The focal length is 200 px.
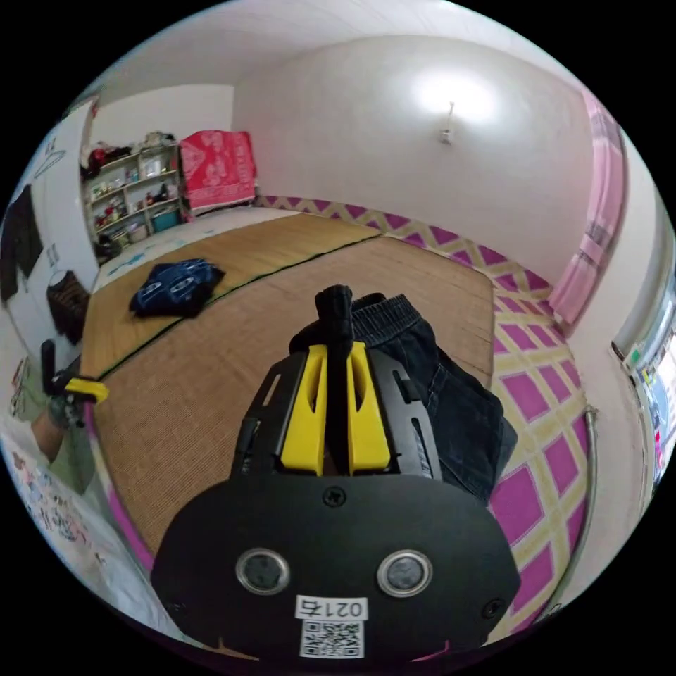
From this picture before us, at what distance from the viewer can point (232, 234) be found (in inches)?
45.86

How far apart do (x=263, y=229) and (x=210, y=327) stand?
1.08m

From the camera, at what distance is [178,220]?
1681 mm

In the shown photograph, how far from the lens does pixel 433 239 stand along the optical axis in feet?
4.29

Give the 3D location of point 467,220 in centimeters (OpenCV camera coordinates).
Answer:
(93.1, -89.3, 109.0)

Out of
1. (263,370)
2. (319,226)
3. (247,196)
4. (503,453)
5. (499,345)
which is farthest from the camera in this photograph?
(247,196)

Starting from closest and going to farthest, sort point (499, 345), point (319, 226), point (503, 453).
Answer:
point (503, 453) → point (499, 345) → point (319, 226)

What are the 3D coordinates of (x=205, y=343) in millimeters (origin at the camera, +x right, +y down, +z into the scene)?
(-364, 0, 469)

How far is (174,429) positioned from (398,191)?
73.27 inches

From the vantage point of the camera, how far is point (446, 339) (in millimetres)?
592

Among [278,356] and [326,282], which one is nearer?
[278,356]

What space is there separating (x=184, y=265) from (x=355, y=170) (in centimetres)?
158.6

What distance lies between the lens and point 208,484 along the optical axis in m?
0.25

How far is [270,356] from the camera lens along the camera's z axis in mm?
469

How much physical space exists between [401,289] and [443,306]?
18.8 cm

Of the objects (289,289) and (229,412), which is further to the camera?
(289,289)

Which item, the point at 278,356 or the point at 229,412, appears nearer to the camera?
the point at 229,412

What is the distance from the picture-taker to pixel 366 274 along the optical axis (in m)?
0.84

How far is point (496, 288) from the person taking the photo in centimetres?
100.8

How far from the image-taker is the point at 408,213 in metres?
1.31

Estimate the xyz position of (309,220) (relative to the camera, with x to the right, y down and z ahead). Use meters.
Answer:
(-0.256, -1.060, 1.513)

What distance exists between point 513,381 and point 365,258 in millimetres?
871

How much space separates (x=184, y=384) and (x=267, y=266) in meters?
0.62
